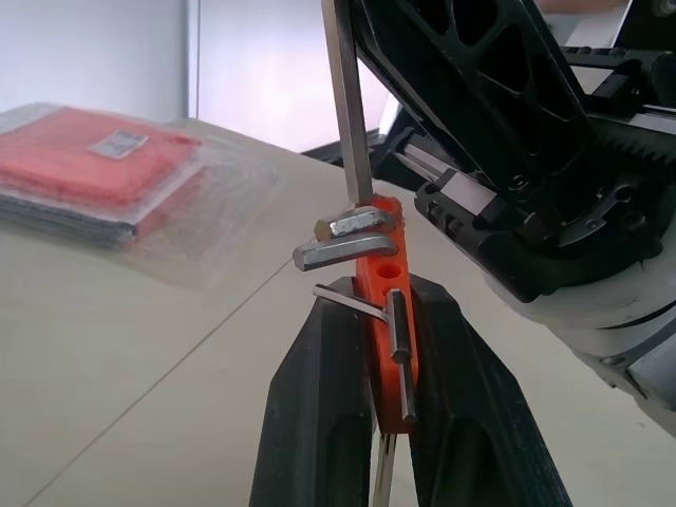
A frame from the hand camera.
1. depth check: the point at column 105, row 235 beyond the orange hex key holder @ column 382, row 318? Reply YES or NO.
YES
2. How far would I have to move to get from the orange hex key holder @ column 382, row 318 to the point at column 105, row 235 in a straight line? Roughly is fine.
Approximately 0.40 m
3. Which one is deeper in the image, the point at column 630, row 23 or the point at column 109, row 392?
The point at column 109, row 392
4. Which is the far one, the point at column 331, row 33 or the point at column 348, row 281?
The point at column 348, row 281
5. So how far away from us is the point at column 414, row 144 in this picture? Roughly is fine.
Approximately 0.13 m
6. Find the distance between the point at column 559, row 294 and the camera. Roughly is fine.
Approximately 0.11 m
